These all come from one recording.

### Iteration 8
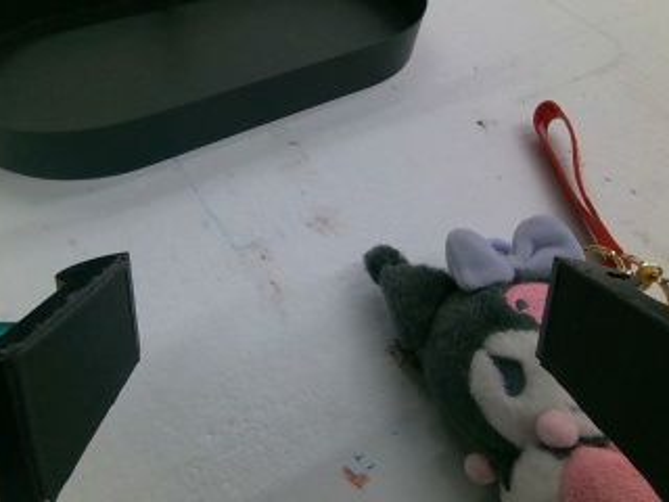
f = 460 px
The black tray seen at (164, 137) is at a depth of 21.4 cm.
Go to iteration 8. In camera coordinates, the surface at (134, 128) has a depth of 20.1 cm.

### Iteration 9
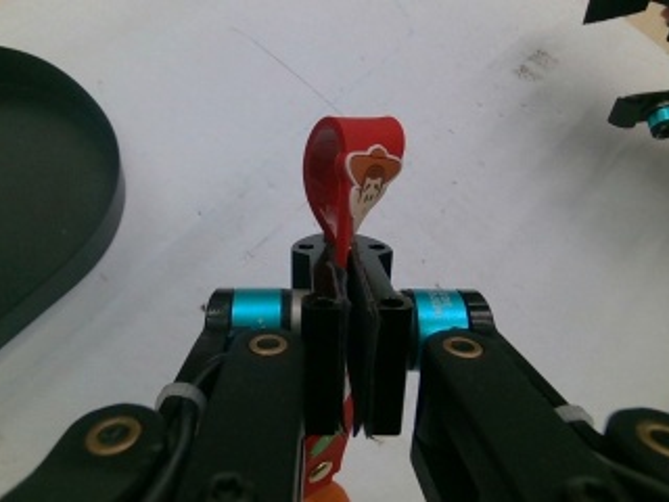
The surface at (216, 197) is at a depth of 27.2 cm.
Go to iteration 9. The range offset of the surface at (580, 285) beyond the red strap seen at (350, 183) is 23.7 cm.
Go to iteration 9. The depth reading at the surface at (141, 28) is 30.1 cm.
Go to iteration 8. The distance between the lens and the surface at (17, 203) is 19.6 cm.
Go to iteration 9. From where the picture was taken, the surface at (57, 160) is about 25.0 cm away.
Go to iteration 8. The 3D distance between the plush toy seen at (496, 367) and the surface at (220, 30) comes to 27.0 cm.
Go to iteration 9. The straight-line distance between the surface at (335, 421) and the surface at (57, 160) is 24.6 cm.
